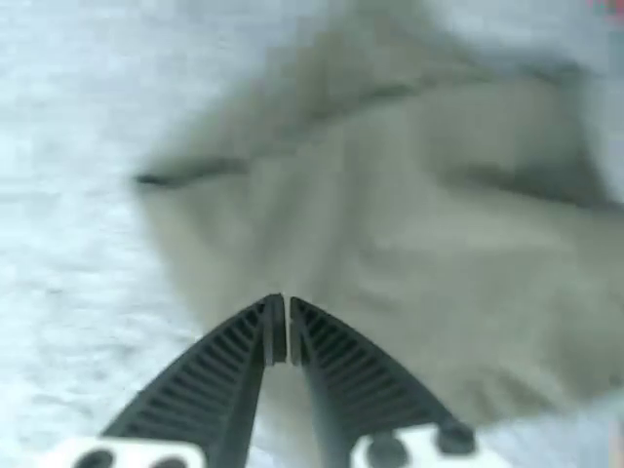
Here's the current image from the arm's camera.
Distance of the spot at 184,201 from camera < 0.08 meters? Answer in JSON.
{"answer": false}

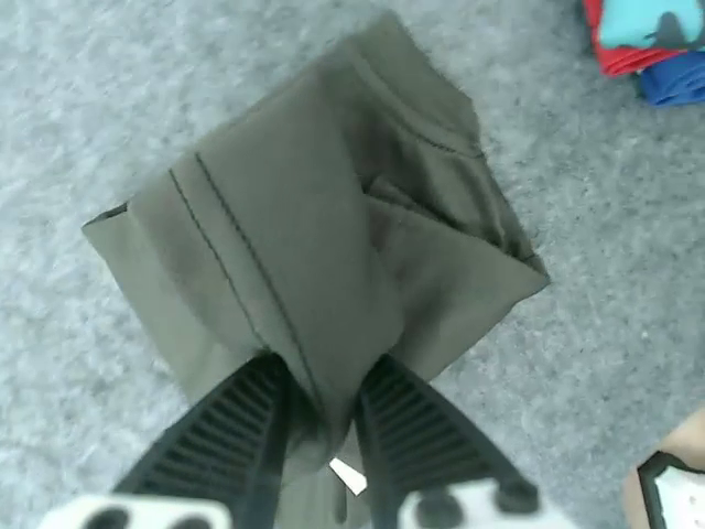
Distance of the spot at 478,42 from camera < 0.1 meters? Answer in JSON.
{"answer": false}

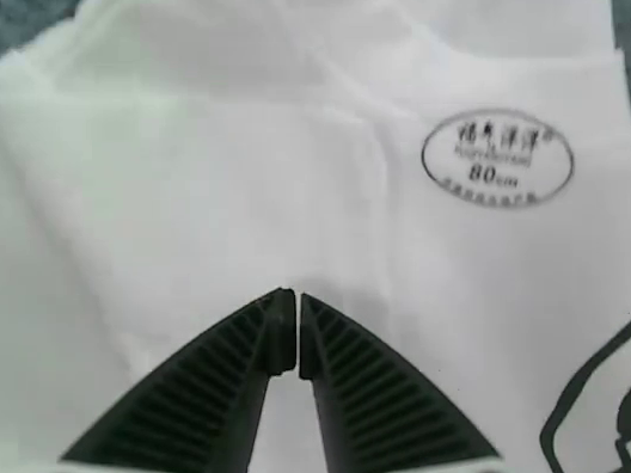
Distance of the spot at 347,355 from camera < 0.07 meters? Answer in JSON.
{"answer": false}

